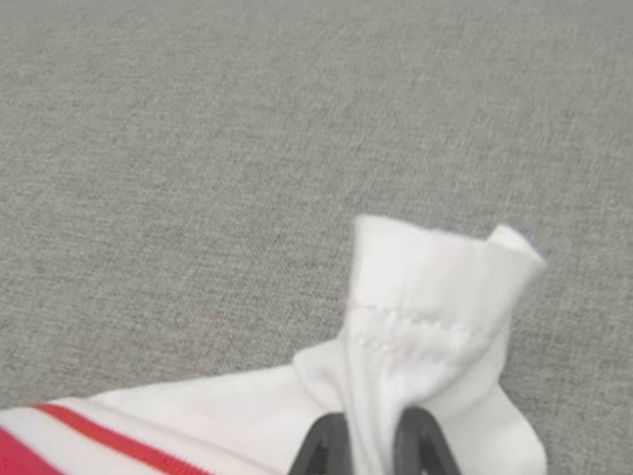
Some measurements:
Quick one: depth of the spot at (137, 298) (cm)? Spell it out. eighteen centimetres
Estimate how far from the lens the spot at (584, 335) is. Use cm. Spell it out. thirteen centimetres
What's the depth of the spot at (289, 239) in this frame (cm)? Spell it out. seventeen centimetres
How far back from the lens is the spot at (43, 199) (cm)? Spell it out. twenty-two centimetres
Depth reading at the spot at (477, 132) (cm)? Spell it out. eighteen centimetres
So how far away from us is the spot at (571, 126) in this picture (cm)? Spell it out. seventeen centimetres
